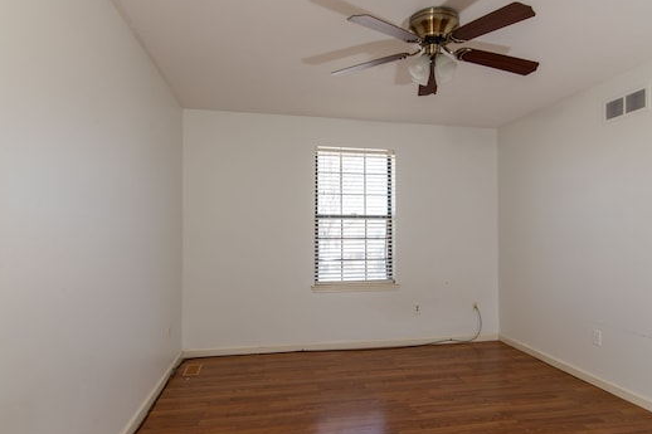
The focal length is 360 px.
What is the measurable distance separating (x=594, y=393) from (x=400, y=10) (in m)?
3.06

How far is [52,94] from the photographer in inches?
58.8

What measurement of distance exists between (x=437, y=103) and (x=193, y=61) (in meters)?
2.12

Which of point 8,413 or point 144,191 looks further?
point 144,191

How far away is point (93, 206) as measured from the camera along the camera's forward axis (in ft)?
5.92

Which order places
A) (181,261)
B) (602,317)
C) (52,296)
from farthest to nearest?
(181,261) > (602,317) > (52,296)

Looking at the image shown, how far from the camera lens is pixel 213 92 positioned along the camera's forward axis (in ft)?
10.9

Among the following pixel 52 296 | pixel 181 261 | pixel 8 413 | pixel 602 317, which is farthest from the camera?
pixel 181 261

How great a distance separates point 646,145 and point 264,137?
10.6ft

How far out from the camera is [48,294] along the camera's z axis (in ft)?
4.66

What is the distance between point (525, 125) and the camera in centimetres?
372

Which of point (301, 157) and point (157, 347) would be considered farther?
point (301, 157)

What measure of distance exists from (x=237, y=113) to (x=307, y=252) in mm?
1585

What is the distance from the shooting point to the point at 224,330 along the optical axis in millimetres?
3696

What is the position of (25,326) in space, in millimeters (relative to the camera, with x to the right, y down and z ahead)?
(-1012, 376, 1295)

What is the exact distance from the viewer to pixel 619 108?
2.66m

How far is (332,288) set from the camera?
3.85m

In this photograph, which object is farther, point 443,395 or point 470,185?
point 470,185

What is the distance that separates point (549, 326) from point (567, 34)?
252 cm

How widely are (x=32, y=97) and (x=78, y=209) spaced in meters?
0.48

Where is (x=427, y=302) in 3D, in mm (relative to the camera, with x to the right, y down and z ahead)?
(1149, 966, 3969)

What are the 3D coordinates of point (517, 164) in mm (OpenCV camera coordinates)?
(2083, -565, 3819)

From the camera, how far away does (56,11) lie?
1.55 meters
